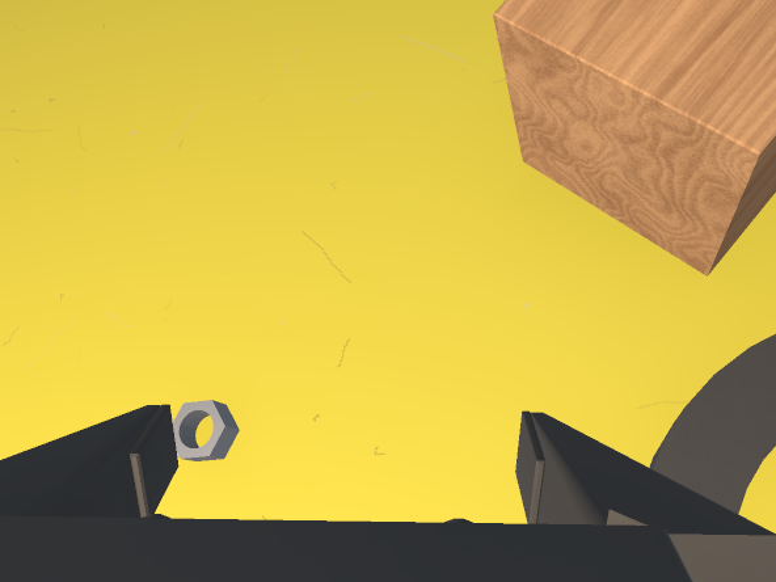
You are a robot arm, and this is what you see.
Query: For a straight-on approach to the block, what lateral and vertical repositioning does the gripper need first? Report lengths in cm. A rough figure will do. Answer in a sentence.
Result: Aiming the tool tip at the block without moving forward requires 6 cm right and 6 cm up.
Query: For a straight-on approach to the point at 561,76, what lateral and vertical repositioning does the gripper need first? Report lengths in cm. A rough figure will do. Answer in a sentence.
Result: Aiming the tool tip at the point at 561,76 without moving forward requires 5 cm right and 6 cm up.
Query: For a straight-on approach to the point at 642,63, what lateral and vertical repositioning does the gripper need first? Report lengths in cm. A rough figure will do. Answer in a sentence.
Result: Aiming the tool tip at the point at 642,63 without moving forward requires 6 cm right and 7 cm up.
